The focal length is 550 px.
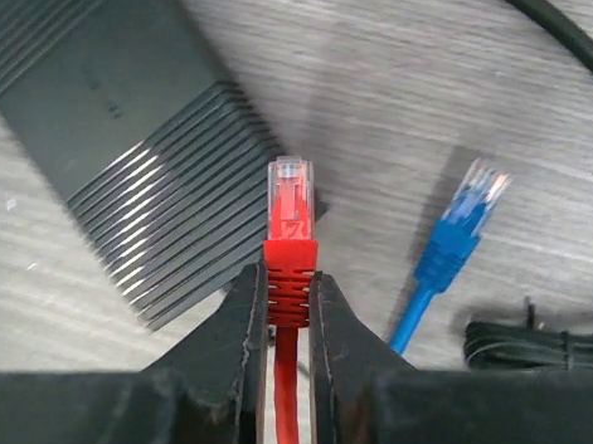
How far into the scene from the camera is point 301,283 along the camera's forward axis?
0.456 feet

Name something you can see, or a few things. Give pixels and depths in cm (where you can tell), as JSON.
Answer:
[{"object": "loose blue plug", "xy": [462, 227], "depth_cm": 16.6}, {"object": "bundled black cord", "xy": [572, 350]}, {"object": "red plug", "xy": [290, 220], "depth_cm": 14.0}]

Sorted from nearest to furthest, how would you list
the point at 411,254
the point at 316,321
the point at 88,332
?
the point at 316,321, the point at 411,254, the point at 88,332

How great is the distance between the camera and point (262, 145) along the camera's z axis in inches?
6.37

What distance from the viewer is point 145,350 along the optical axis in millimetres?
208

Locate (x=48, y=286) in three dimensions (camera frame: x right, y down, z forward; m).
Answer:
(-0.096, 0.025, 0.211)

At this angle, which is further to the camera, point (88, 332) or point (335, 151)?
point (88, 332)

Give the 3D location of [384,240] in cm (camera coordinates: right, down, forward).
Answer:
(3.0, 0.6, 18.4)

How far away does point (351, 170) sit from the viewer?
182mm

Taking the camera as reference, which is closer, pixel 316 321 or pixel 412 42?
pixel 316 321

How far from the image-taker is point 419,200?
0.590 feet

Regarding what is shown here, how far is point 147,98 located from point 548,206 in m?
0.130

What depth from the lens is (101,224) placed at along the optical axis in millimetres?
176

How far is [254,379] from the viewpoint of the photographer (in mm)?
89

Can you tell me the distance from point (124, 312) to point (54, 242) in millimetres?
37

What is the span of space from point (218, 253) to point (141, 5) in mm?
77

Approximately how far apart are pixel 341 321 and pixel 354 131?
9.0 centimetres

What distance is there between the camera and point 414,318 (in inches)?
7.02
